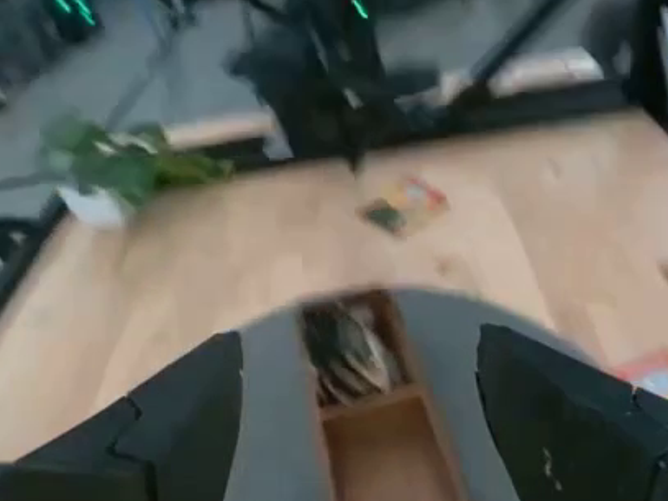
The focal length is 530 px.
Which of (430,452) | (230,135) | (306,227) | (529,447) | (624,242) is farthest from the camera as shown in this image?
(230,135)

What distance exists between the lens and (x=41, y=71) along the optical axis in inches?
176.39

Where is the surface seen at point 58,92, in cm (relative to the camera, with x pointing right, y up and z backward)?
(-212.6, 121.3, -395.7)

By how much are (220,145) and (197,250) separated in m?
0.20

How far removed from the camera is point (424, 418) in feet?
1.10

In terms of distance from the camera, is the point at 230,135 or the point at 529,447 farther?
the point at 230,135

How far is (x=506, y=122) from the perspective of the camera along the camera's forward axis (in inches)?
25.18

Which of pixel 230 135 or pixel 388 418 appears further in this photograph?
pixel 230 135

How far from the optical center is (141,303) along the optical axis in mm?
522

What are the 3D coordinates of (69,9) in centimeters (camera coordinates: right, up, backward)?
(-241.4, 220.1, -468.1)

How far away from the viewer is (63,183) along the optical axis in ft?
1.92

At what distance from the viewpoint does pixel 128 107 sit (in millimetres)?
3406

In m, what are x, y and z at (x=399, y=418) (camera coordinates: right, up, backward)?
(0.041, -0.107, -0.343)

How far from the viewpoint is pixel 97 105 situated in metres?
3.56

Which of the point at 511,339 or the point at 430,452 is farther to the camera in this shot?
the point at 430,452

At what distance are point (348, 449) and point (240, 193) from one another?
15.00 inches

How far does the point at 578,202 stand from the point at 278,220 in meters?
0.30

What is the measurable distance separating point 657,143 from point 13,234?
74.3 centimetres

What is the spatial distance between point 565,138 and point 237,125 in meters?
0.43

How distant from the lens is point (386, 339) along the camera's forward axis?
0.38 m

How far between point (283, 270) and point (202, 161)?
8.38 inches

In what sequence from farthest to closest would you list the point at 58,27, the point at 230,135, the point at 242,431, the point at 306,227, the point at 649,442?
the point at 58,27
the point at 230,135
the point at 306,227
the point at 242,431
the point at 649,442

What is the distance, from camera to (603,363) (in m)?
0.38
